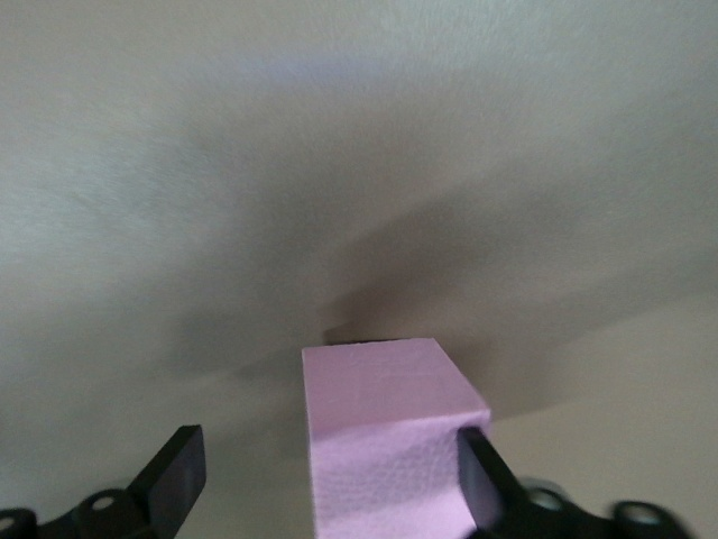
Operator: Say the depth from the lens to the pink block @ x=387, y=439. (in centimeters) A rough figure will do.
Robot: 14 cm
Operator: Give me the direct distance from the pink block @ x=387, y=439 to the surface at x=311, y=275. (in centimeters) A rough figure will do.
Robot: 8 cm
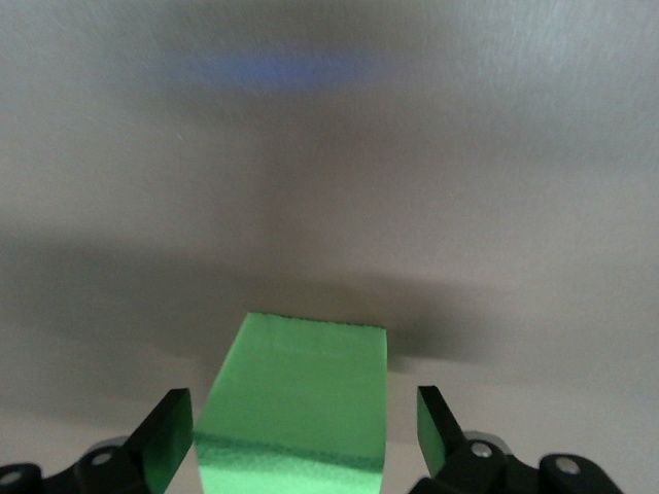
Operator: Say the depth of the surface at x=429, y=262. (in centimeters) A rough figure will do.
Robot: 15 cm
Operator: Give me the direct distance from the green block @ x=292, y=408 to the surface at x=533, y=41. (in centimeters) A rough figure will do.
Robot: 13 cm
